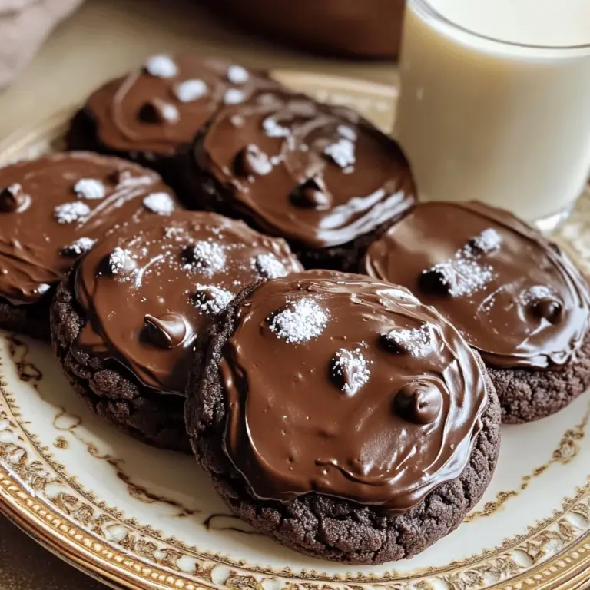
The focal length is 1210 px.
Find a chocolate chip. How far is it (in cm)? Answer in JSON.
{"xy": [418, 402], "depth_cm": 28.3}
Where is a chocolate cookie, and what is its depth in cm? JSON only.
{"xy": [343, 418], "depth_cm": 28.5}
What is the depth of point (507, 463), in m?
0.327
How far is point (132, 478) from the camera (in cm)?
30.8
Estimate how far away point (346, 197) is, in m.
0.358
